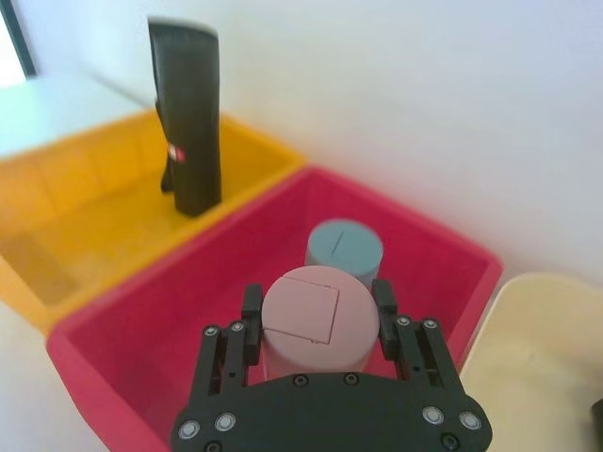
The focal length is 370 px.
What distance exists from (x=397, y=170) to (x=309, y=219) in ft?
0.300

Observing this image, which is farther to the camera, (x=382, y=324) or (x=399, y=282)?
(x=399, y=282)

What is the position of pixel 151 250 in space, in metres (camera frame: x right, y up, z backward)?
(-0.098, -0.016, -0.237)

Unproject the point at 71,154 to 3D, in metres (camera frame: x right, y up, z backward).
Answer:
(-0.209, 0.064, -0.330)

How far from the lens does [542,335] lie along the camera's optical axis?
0.907 feet

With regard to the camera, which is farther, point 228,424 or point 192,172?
point 192,172

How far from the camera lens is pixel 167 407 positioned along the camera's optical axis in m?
0.234

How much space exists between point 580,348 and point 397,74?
0.245 m

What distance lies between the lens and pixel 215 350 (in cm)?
14.0

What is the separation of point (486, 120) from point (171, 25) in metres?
0.241

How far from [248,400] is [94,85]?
584 millimetres

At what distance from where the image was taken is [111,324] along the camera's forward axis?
0.705 ft

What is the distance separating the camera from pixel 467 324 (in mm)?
217

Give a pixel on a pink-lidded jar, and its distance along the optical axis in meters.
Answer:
(314, 318), 0.151 meters

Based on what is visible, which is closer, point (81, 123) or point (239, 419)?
point (239, 419)

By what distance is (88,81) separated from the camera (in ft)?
1.795

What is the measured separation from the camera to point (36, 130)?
0.442m

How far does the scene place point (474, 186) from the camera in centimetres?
29.6
